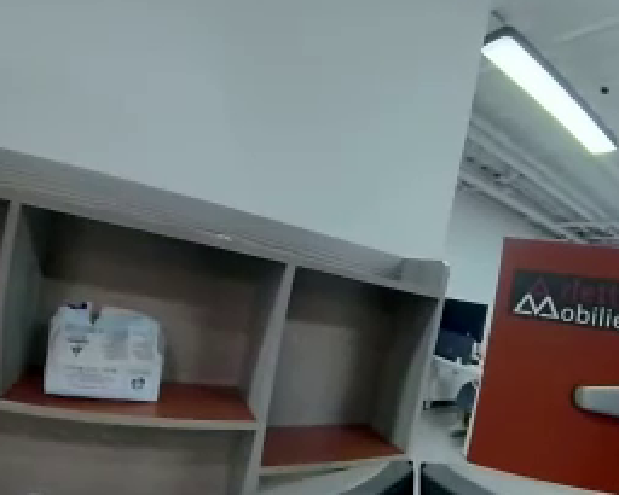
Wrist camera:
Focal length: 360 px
Please determine how far apart pixel x=576, y=59 and pixel x=547, y=32 are. (Unit: cm)
Answer: ~30 cm.
If I'm looking through this camera, how far away is pixel x=472, y=346, in cm?
Answer: ~288 cm.
Which of these two is further from the camera: pixel x=221, y=155, pixel x=463, y=484?
Answer: Pixel x=221, y=155.
When you look at this picture and think about how far things are from the camera, which would you say is nearer, pixel x=482, y=242 or pixel x=576, y=59?
Answer: Pixel x=576, y=59.
Quick one: depth of pixel x=385, y=131, in cm?
Answer: ~67 cm.
how far away is pixel x=547, y=32 from the camera in this shot
(Unit: cm)
Answer: ~171 cm.
